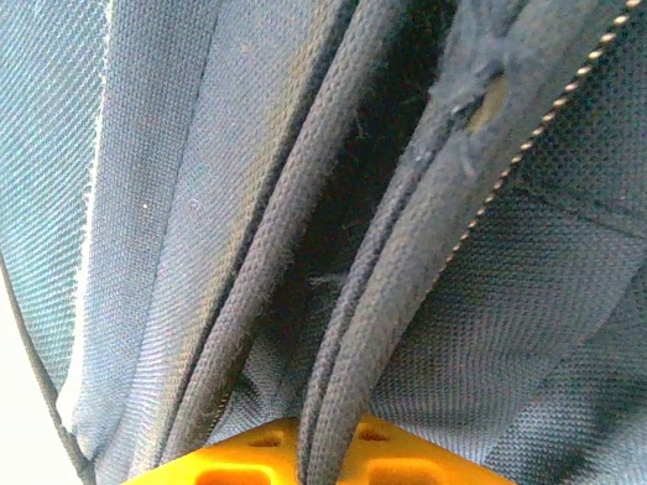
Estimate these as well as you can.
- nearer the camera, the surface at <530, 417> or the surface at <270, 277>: The surface at <270, 277>
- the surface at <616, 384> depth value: 0.09 meters
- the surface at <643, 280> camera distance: 0.08 meters
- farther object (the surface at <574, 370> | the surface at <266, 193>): The surface at <574, 370>
